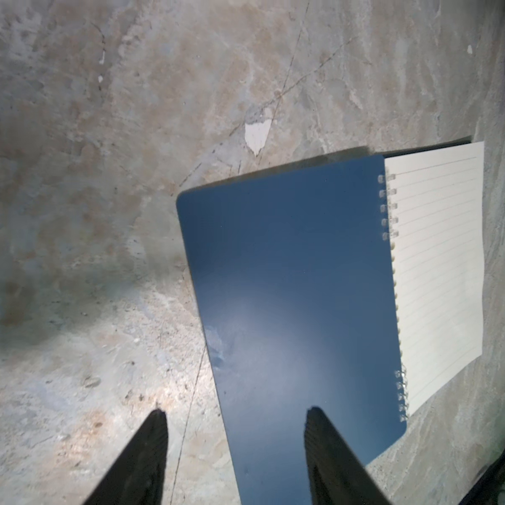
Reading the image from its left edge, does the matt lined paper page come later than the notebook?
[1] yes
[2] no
1
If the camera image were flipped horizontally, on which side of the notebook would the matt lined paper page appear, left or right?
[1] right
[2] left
2
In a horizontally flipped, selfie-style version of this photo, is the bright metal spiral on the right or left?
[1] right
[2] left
2
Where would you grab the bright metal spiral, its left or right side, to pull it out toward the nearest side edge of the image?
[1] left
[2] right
2
